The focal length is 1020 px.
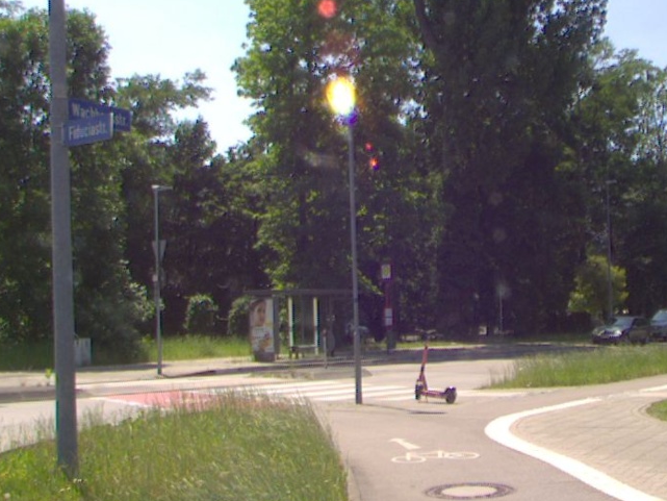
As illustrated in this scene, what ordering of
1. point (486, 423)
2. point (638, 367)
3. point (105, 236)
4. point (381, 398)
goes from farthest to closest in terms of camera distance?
point (105, 236)
point (638, 367)
point (381, 398)
point (486, 423)

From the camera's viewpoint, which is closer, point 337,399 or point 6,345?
point 337,399

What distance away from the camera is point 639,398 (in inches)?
630

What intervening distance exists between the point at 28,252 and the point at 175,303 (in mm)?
16567

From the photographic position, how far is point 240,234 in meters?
56.4

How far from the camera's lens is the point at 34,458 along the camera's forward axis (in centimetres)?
898

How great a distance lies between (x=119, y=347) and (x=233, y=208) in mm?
25198

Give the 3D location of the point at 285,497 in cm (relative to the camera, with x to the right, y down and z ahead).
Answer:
(-31, 159, 679)

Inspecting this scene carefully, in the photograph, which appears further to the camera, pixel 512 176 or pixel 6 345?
pixel 512 176

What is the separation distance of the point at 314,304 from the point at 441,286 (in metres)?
15.0

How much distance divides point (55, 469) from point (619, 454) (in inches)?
207

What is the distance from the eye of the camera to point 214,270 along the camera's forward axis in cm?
5661

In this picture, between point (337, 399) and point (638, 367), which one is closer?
point (337, 399)

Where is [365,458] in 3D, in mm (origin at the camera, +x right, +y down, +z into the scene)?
(347, 2062, 10404)

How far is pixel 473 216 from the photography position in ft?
169

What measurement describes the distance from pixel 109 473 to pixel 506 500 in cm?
352

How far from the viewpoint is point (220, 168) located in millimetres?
56952

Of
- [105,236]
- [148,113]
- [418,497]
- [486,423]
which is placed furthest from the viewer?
[148,113]

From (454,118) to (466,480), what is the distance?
41.7 m

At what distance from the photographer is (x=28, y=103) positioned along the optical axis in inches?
1456

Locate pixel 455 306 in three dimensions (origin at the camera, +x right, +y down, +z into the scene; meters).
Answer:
(6.24, 2.76, 51.52)

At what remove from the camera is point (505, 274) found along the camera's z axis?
190ft

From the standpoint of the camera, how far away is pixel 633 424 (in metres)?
12.3
